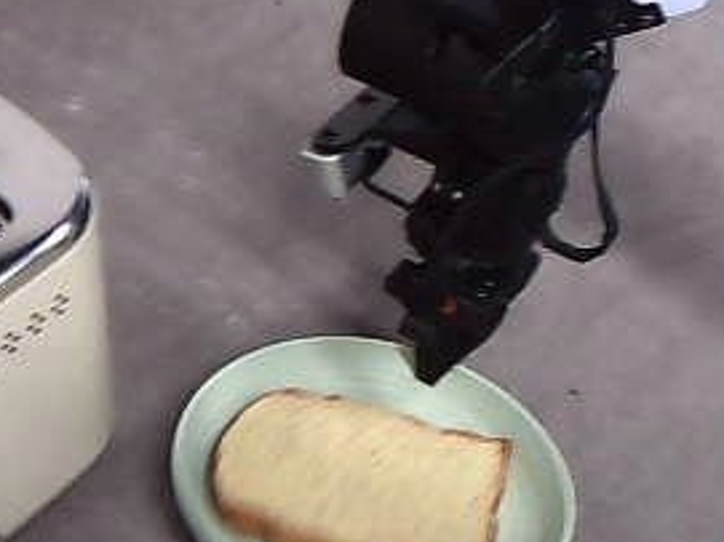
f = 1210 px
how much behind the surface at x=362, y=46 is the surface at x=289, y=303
About 17.4 centimeters
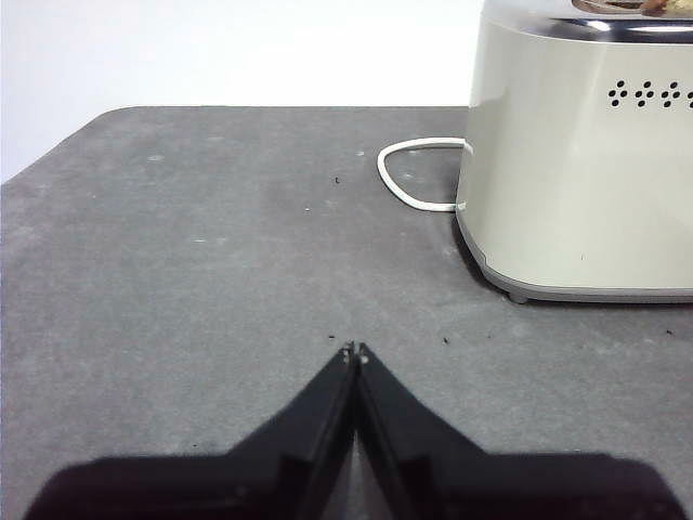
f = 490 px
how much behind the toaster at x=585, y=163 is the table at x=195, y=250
About 12.9 centimeters
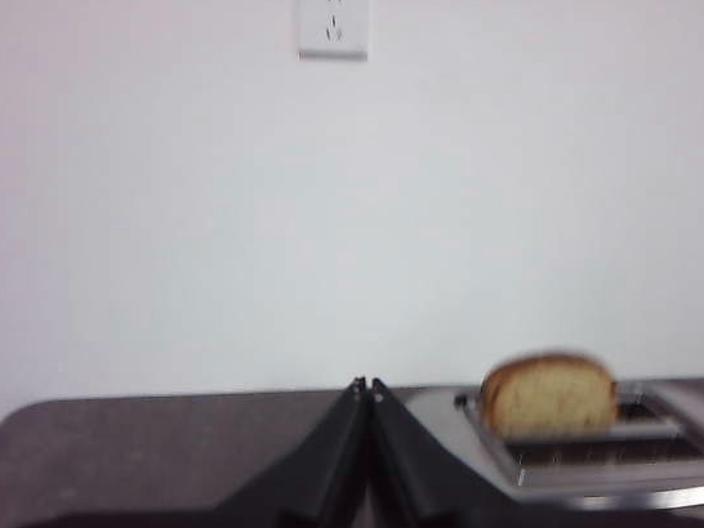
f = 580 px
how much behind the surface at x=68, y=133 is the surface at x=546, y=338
About 15.4 centimeters
